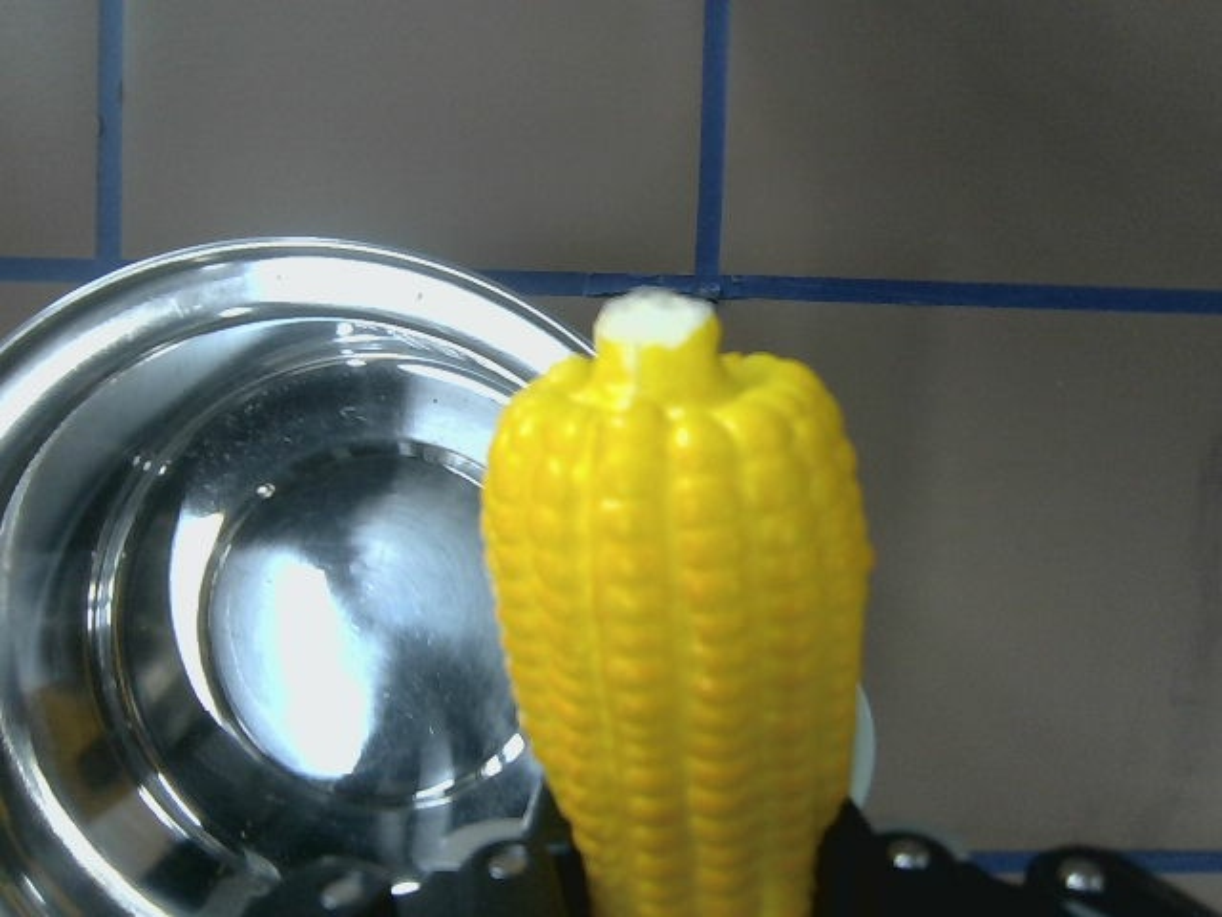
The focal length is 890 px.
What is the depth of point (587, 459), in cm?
10.2
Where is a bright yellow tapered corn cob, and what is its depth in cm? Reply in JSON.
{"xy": [676, 543], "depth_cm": 10.2}
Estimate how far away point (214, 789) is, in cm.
31.9
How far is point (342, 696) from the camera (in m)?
0.335
